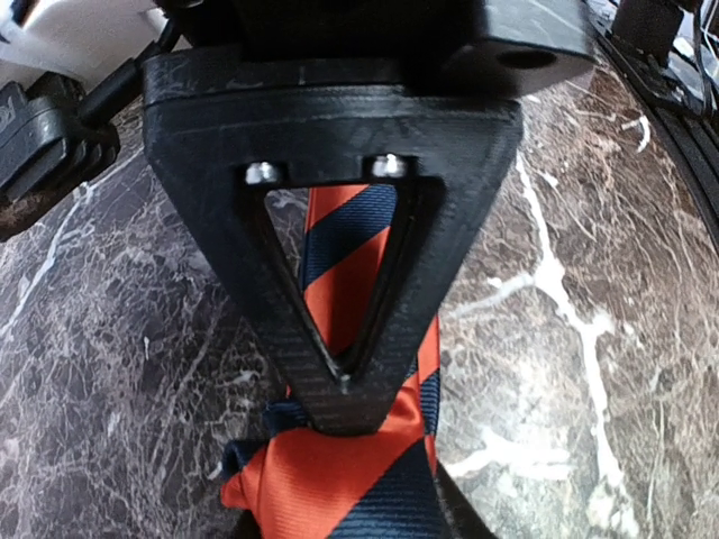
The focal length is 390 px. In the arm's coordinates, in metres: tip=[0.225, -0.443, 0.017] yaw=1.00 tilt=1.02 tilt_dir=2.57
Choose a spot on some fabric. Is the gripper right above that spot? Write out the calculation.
Fabric: at (308, 483)
Going straight down, the gripper lands at: (359, 475)
Error right in the image ≈ -0.009 m
Error up in the image ≈ -0.004 m
Image right, in the arm's axes = (cos(yaw), sin(yaw)) = (cos(1.00), sin(1.00)) = (0.540, 0.841)
Image up, in the arm's axes = (-sin(yaw), cos(yaw)) = (-0.841, 0.540)
Move = error right × image right + error up × image up = -0.009 × (0.540, 0.841) + (-0.004) × (-0.841, 0.540) = (-0.001, -0.010) m
Goal = tip + move = (0.225, -0.443) + (-0.001, -0.010) = (0.224, -0.453) m
Length of the move = √((-0.001)² + (-0.010)²) = 0.010 m
Lined up (within 0.02 m)? 0.010 < 0.02, so yes
